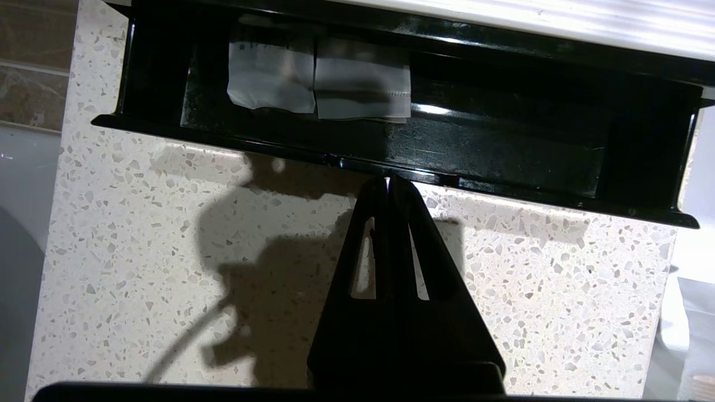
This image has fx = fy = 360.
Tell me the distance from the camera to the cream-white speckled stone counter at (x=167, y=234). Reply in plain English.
From the lens, the cream-white speckled stone counter at (x=167, y=234) is about 18.7 cm away.

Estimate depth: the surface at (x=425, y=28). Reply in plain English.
The distance between the lens and the surface at (x=425, y=28) is 10.8 cm.

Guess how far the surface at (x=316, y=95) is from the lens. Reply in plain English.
From where the picture was taken, the surface at (x=316, y=95) is about 15.6 cm away.

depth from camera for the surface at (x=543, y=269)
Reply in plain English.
In this image, the depth of the surface at (x=543, y=269) is roughly 18.1 cm.

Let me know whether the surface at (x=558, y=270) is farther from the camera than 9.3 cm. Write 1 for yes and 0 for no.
1

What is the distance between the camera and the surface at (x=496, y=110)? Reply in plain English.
Seen from the camera, the surface at (x=496, y=110) lies at a depth of 16.5 cm.

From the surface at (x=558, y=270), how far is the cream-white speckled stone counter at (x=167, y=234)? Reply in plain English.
The surface at (x=558, y=270) and the cream-white speckled stone counter at (x=167, y=234) are 19.9 cm apart.

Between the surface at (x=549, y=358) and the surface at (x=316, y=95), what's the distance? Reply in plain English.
The straight-line distance between the surface at (x=549, y=358) and the surface at (x=316, y=95) is 17.2 cm.

